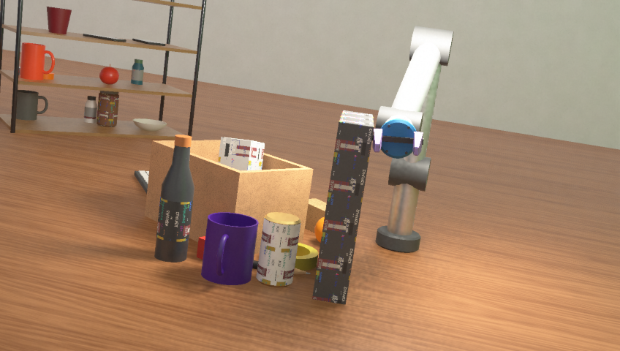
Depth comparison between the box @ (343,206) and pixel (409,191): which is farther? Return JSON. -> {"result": "pixel (409,191)"}
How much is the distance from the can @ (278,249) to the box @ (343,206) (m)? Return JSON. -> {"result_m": 0.14}
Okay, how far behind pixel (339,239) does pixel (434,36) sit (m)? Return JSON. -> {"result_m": 0.30}
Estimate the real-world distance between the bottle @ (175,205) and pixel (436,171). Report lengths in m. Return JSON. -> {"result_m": 1.60}
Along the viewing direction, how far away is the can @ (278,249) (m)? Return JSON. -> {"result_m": 1.23}
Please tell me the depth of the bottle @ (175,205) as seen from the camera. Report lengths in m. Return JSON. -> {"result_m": 1.28}
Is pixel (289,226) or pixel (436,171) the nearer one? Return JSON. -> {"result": "pixel (289,226)"}
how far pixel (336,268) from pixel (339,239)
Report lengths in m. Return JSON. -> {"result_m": 0.05}
